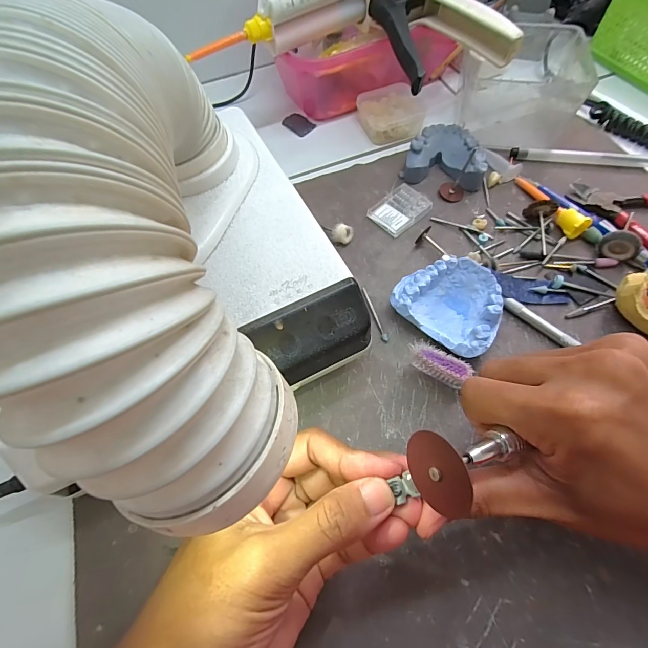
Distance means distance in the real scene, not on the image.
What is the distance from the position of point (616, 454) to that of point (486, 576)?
10.7 centimetres

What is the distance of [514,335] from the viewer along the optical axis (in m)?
0.250

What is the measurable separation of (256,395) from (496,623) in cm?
18.1

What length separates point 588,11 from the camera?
0.376 metres

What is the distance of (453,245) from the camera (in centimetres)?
28.6

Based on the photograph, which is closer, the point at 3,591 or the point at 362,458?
the point at 362,458

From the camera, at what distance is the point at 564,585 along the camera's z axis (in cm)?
18.5

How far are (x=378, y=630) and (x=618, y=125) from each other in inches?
17.32

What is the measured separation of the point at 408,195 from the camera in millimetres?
307

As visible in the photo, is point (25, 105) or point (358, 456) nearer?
point (25, 105)

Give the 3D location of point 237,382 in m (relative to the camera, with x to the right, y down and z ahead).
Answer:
(-0.024, 0.016, 0.100)

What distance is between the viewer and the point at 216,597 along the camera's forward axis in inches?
4.98

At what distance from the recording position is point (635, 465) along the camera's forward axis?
5.12 inches

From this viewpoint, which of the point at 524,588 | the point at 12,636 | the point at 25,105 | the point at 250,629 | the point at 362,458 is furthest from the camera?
the point at 12,636

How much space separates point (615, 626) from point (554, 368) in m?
0.139

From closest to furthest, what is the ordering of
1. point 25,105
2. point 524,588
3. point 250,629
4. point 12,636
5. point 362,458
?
point 25,105
point 250,629
point 362,458
point 524,588
point 12,636

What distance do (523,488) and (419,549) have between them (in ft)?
0.250

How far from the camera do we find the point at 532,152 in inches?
12.69

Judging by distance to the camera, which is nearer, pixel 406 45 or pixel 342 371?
pixel 342 371

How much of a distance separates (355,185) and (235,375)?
0.266 m

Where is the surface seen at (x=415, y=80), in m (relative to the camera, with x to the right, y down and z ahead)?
(0.069, -0.184, 0.272)

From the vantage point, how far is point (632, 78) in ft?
1.197

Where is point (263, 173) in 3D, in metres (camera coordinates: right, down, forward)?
(-0.041, -0.100, 0.241)
